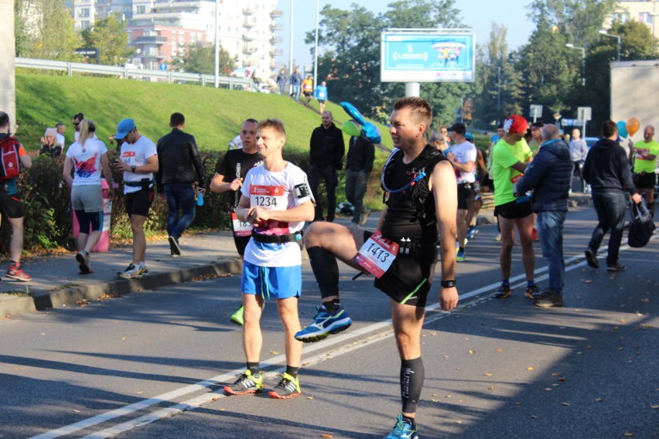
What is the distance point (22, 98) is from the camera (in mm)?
32781

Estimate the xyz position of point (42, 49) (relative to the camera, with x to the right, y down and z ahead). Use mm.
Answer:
(-20813, -12387, 68375)

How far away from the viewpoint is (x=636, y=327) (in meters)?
9.25

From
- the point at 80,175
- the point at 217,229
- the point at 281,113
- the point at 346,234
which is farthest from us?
the point at 281,113

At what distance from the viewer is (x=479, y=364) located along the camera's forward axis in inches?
300

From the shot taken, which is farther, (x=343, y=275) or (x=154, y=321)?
(x=343, y=275)

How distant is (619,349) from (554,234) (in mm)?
2408

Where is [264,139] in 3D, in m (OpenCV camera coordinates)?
(-0.44, -0.55, 6.45)

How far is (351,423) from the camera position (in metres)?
5.86

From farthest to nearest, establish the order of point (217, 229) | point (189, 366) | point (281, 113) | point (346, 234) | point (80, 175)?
point (281, 113)
point (217, 229)
point (80, 175)
point (189, 366)
point (346, 234)

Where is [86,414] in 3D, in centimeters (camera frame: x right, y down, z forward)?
(-154, 124, 596)

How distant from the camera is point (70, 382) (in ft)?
22.6

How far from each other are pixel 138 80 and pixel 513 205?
35.0 meters

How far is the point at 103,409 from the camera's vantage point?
610 centimetres

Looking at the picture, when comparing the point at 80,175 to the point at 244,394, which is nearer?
the point at 244,394

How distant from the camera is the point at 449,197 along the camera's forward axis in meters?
5.07

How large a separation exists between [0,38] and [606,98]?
61.2 m

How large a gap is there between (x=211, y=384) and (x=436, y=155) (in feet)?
8.61

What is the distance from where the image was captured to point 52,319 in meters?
9.66

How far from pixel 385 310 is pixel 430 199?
4945mm

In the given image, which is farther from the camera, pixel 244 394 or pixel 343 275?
pixel 343 275

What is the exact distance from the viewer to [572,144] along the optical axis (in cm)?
2864

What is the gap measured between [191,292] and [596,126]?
6735cm
